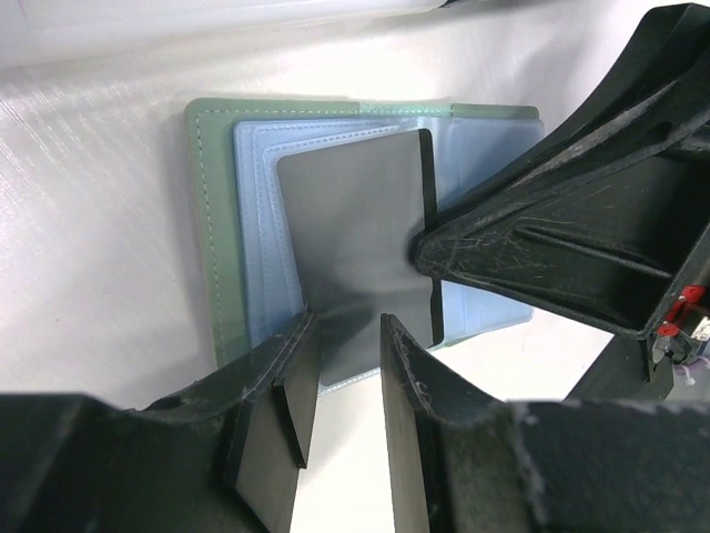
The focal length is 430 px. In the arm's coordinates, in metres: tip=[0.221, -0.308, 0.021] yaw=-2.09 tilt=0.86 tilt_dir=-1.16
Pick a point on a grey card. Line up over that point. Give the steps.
Grey card: pixel (356, 199)
Going straight down, the gripper lands at: (333, 307)
Error right in the picture ≈ 0.010 m
Error up in the picture ≈ 0.038 m
Picture right, in the arm's axes = (cos(yaw), sin(yaw)) = (cos(-2.09), sin(-2.09)) = (-0.496, -0.868)
Picture up, in the arm's axes = (-sin(yaw), cos(yaw)) = (0.868, -0.496)
Move = error right × picture right + error up × picture up = 0.010 × (-0.496, -0.868) + 0.038 × (0.868, -0.496) = (0.028, -0.028) m
Goal = tip + move = (0.221, -0.308) + (0.028, -0.028) = (0.249, -0.336) m
Length of the move = √(0.028² + (-0.028)²) = 0.040 m
Lined up before the move (within 0.02 m)? 0.040 ≥ 0.02, so no
